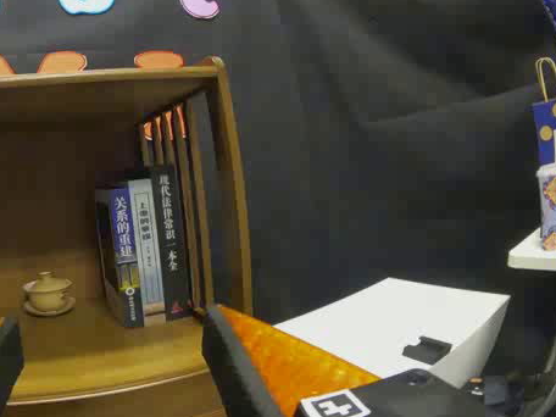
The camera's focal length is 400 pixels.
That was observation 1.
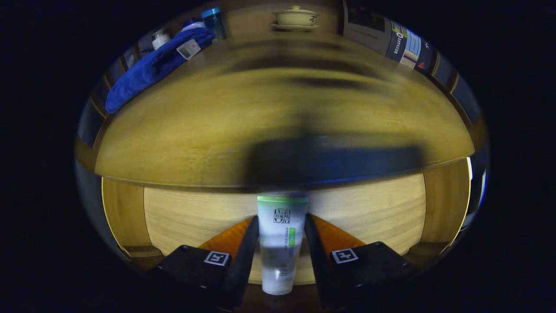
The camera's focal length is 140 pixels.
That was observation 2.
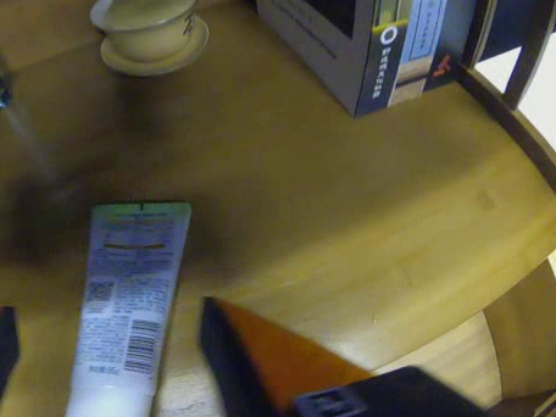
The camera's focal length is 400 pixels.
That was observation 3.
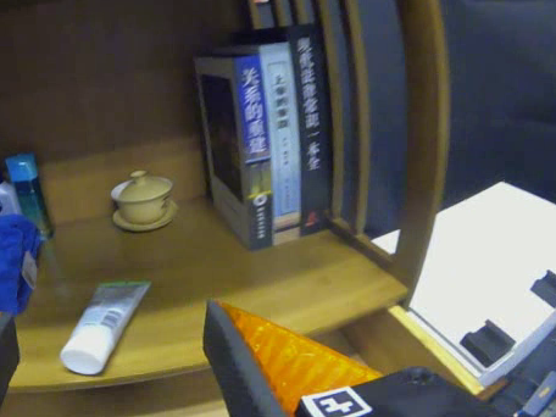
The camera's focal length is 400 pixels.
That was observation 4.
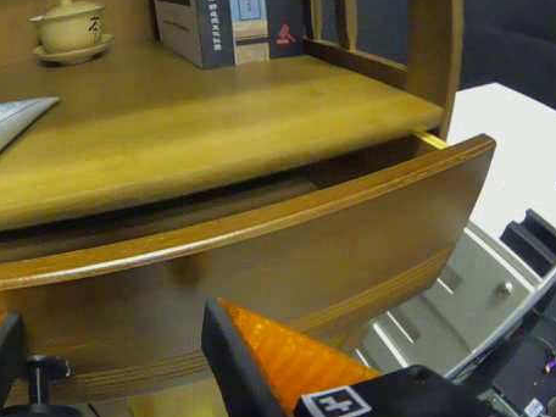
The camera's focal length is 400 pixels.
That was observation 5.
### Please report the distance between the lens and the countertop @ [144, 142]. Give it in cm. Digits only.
21.2

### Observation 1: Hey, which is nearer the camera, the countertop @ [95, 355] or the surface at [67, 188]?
countertop @ [95, 355]

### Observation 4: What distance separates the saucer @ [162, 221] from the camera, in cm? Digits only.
55.2

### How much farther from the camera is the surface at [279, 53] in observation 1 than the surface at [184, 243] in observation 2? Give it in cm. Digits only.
139.3

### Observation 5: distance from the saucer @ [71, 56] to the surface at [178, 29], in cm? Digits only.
12.4

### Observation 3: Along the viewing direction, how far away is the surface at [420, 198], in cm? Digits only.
24.3

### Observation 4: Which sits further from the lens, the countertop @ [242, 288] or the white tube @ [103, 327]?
countertop

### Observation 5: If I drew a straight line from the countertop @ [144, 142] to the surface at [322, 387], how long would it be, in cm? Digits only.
17.4

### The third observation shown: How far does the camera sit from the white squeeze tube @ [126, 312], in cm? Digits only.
17.2

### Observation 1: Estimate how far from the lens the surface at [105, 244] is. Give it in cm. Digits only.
61.4

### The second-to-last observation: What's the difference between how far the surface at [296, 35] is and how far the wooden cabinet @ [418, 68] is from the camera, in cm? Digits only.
9.2

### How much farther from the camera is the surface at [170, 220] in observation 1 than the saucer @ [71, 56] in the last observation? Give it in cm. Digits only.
24.1

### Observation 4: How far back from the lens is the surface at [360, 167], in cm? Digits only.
43.2

